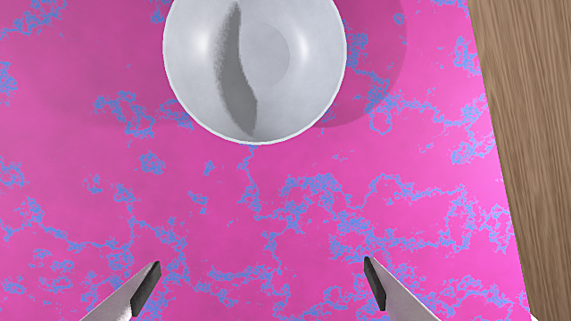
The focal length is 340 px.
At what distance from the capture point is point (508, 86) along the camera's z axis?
118.4cm

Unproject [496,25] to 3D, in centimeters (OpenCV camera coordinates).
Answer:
(69.0, -44.2, 112.6)

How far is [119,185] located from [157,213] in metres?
0.06

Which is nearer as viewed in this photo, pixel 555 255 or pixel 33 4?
pixel 33 4

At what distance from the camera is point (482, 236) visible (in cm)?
47.6

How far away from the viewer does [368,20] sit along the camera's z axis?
0.39 metres

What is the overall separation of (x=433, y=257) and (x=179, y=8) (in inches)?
17.41

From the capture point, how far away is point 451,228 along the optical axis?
0.47m

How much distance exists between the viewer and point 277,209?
1.462 feet

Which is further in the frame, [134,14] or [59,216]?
[59,216]

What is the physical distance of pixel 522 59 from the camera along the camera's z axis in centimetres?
116.2

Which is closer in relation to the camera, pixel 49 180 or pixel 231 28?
pixel 231 28

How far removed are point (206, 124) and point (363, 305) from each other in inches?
13.49

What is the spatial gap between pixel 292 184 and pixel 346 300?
194 mm

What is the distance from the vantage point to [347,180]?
44.1 cm

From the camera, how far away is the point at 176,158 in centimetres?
41.9

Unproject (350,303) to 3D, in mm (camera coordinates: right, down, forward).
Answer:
(93, 205, 493)

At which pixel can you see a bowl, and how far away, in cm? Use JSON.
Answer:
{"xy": [254, 64], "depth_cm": 39.1}
